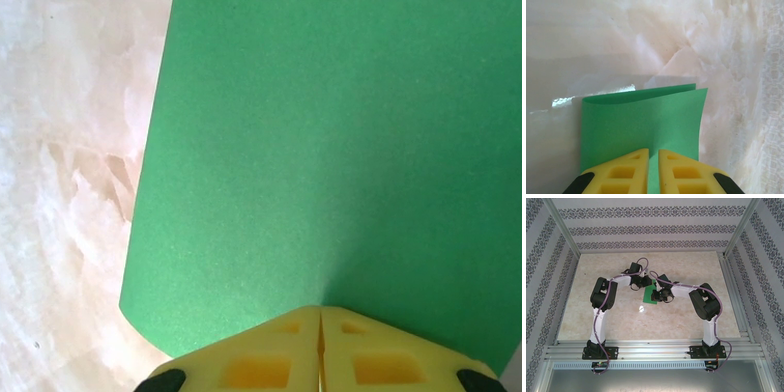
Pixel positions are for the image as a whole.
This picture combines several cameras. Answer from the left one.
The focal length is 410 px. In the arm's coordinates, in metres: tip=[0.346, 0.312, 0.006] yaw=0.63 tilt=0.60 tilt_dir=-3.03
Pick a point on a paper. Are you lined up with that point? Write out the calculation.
Paper: pixel (405, 127)
Going straight down, the gripper lands at: (326, 325)
Offset right in the image ≈ 0.019 m
Offset up in the image ≈ 0.046 m
Image right, in the arm's axes = (cos(yaw), sin(yaw)) = (cos(0.63), sin(0.63)) = (0.808, 0.589)
Image up, in the arm's axes = (-sin(yaw), cos(yaw)) = (-0.589, 0.808)
Move = offset right × image right + offset up × image up = 0.019 × (0.808, 0.589) + 0.046 × (-0.589, 0.808) = (-0.012, 0.048) m
Target = tip + move = (0.346, 0.312) + (-0.012, 0.048) = (0.334, 0.360) m
Length of the move = √((-0.012)² + 0.048²) = 0.049 m
Lined up (within 0.02 m)? 0.049 ≥ 0.02, so no
